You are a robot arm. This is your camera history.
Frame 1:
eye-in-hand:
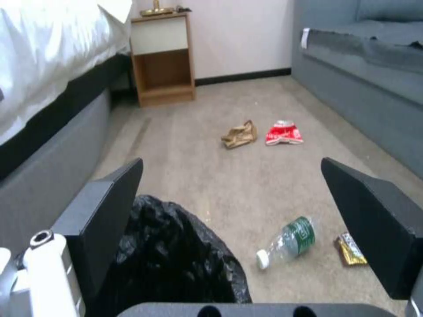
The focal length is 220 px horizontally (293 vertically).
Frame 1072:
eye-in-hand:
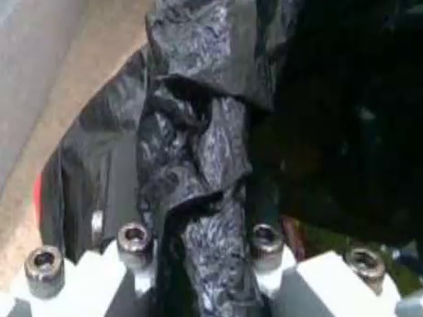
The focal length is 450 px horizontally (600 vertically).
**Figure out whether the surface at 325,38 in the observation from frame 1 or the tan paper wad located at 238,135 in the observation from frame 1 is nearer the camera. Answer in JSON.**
{"result": "tan paper wad located at 238,135 in the observation from frame 1"}

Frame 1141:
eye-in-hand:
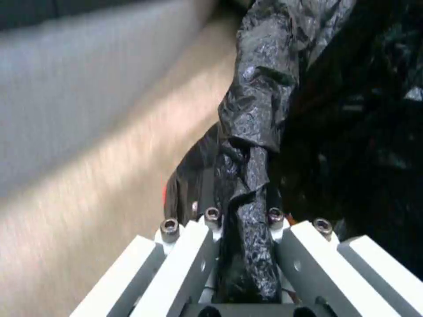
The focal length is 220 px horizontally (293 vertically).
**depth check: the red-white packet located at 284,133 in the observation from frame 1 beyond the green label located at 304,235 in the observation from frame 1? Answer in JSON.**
{"result": true}

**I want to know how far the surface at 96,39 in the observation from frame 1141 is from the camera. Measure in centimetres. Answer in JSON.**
{"result_cm": 38.7}

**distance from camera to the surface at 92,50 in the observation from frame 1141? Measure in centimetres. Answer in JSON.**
{"result_cm": 38.5}

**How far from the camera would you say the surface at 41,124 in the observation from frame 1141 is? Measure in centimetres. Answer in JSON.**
{"result_cm": 33.9}

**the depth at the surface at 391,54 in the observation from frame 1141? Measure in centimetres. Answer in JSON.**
{"result_cm": 16.4}

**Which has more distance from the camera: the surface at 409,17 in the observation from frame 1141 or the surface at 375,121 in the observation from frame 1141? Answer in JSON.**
{"result": "surface at 375,121 in the observation from frame 1141"}

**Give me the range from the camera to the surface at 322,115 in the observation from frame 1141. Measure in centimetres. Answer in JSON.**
{"result_cm": 19.6}

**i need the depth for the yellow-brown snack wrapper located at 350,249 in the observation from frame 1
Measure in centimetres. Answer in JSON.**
{"result_cm": 53.1}

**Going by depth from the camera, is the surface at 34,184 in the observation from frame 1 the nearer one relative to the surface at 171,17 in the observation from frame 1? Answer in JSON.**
{"result": true}

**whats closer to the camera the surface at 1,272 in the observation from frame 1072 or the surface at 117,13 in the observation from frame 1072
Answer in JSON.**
{"result": "surface at 1,272 in the observation from frame 1072"}

